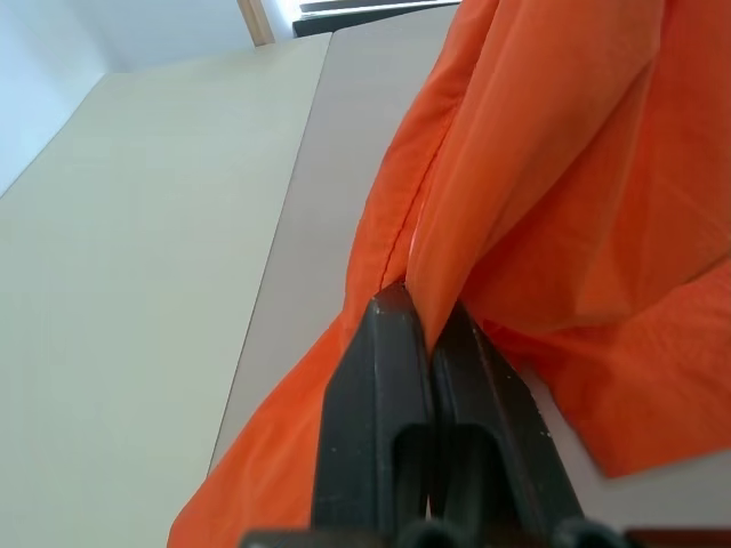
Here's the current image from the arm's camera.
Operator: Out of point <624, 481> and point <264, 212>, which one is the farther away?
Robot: Point <264, 212>
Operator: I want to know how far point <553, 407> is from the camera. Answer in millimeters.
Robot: About 237 millimetres
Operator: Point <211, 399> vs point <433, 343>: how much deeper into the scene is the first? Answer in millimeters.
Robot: About 237 millimetres
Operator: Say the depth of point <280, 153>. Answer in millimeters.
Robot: About 490 millimetres
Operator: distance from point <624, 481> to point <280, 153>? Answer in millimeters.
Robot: About 421 millimetres
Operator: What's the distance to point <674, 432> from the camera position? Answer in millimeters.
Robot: About 214 millimetres
